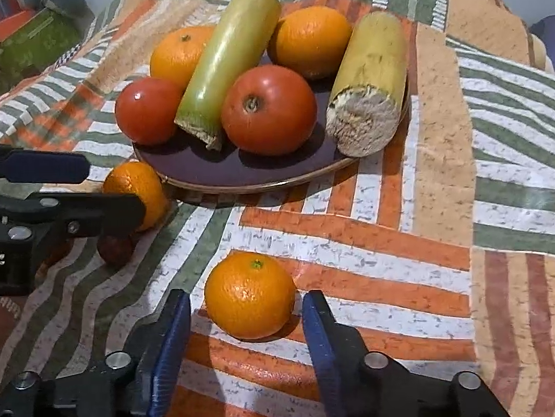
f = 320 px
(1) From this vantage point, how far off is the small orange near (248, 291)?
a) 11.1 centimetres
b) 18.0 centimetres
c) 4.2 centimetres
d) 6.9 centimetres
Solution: a)
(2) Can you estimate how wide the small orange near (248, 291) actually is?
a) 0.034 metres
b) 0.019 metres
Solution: a)
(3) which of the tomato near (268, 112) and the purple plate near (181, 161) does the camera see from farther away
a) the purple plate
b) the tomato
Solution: a)
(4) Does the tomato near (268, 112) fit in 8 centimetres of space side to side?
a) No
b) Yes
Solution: b)
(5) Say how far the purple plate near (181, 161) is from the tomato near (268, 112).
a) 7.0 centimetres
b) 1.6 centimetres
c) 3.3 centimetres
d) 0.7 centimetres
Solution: a)
